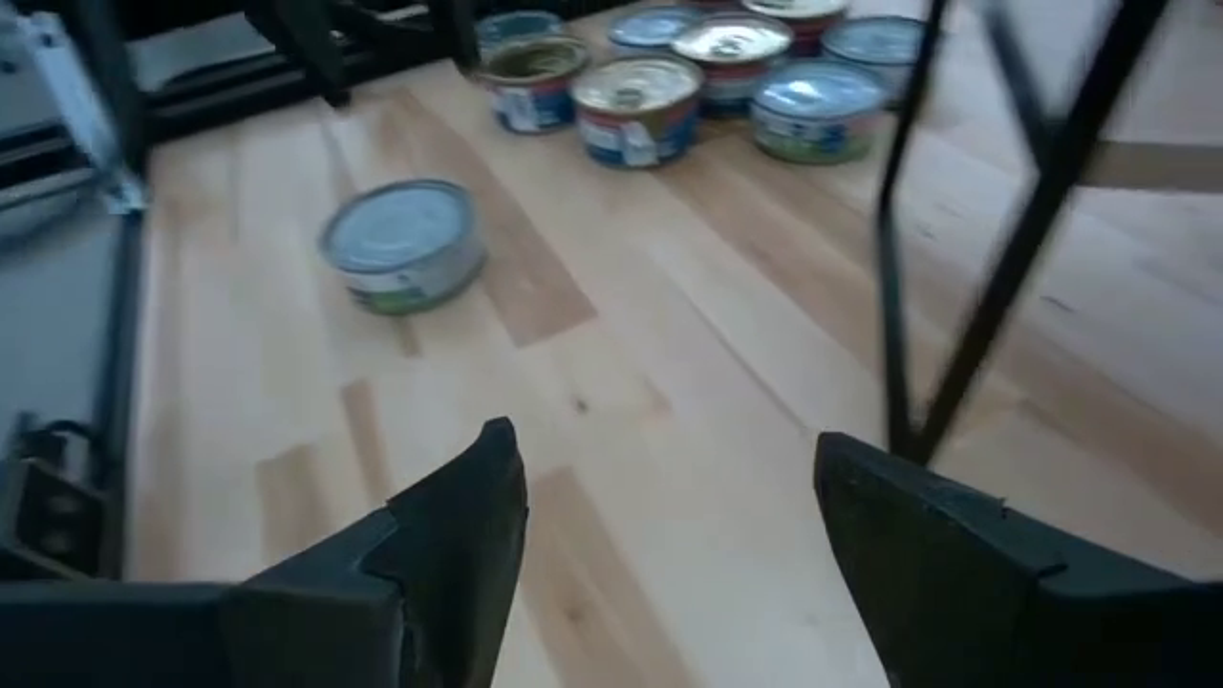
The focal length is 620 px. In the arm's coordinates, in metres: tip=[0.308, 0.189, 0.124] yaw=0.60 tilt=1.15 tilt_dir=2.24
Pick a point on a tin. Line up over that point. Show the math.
Tin: at (816, 104)
Spot straight below the gripper: (711, 683)
Gap right in the image: about 0.097 m
Gap up in the image: about 0.318 m
Image right, in the arm's axes = (cos(yaw), sin(yaw)) = (cos(0.60), sin(0.60)) = (0.825, 0.565)
Image up, in the arm's axes = (-sin(yaw), cos(yaw)) = (-0.565, 0.825)
Move = gap right * image right + gap up * image up = 0.097 * (0.825, 0.565) + 0.318 * (-0.565, 0.825) = (-0.100, 0.317) m
New position = tip + move = (0.308, 0.189) + (-0.100, 0.317) = (0.208, 0.506) m
Length of the move = sqrt((-0.100)^2 + 0.317^2) = 0.332 m
Lined up already (within 0.02 m)? 0.332 >= 0.02, so no
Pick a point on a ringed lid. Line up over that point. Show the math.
Ringed lid: at (402, 220)
Spot straight below the gripper: (711, 683)
Gap right in the image: about -0.149 m
Gap up in the image: about 0.229 m
Image right, in the arm's axes = (cos(yaw), sin(yaw)) = (cos(0.60), sin(0.60)) = (0.825, 0.565)
Image up, in the arm's axes = (-sin(yaw), cos(yaw)) = (-0.565, 0.825)
Move = gap right * image right + gap up * image up = -0.149 * (0.825, 0.565) + 0.229 * (-0.565, 0.825) = (-0.252, 0.105) m
New position = tip + move = (0.308, 0.189) + (-0.252, 0.105) = (0.056, 0.294) m
Length of the move = sqrt((-0.252)^2 + 0.105^2) = 0.273 m
Lined up already (within 0.02 m)? 0.273 >= 0.02, so no
